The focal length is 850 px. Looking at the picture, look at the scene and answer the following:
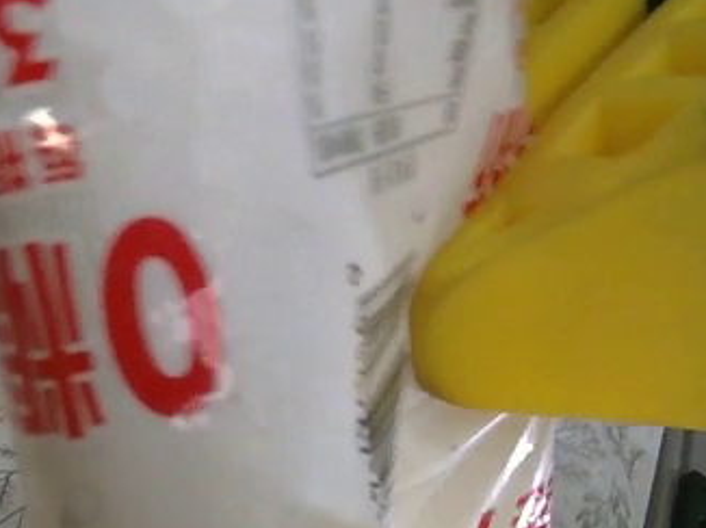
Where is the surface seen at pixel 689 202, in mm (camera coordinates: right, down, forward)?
(31, -6, 84)

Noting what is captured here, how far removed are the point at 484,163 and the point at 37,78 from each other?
2.26 inches

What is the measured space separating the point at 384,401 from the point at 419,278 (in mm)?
14

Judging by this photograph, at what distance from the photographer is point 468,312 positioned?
9.0 cm

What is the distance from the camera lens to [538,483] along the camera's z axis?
0.363ft

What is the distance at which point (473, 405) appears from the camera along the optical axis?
94 mm

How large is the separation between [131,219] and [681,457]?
608 mm

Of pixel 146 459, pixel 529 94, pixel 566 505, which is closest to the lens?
pixel 146 459

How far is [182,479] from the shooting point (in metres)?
0.051

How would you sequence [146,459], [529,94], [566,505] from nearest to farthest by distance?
1. [146,459]
2. [529,94]
3. [566,505]

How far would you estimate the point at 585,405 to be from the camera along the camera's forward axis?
92mm

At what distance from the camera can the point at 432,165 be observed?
0.275 ft

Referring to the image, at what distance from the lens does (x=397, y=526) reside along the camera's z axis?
0.318 ft

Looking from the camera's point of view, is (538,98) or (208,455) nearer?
(208,455)

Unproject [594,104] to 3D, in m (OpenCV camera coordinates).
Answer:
(0.026, -0.017, 0.098)

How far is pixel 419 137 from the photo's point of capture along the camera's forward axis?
80mm

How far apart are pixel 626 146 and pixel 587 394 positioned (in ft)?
0.089

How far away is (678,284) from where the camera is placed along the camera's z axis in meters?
0.086

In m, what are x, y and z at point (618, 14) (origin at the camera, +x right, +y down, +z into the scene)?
(0.035, -0.033, 0.120)

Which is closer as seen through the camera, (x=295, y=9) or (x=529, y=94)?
(x=295, y=9)
